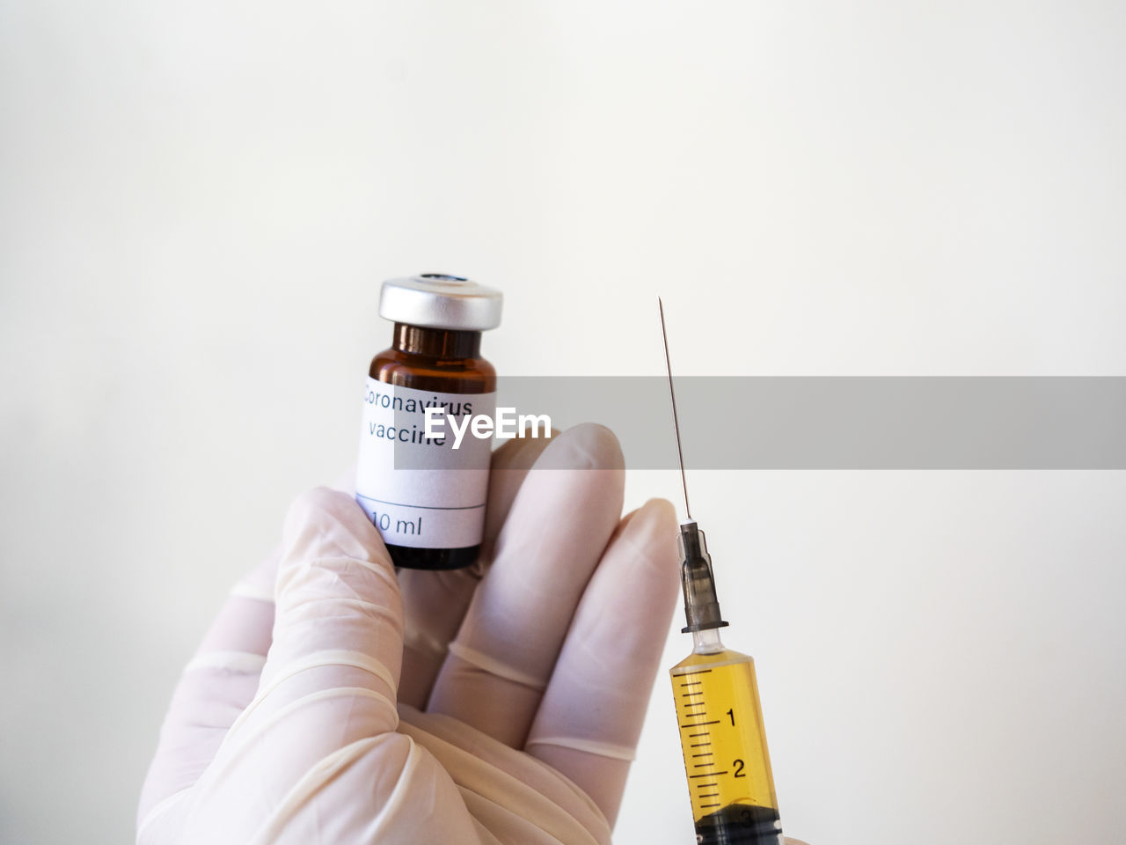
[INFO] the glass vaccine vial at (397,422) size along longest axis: 5.2 centimetres
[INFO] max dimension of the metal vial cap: 2.0 centimetres
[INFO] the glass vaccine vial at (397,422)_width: 2.3 centimetres
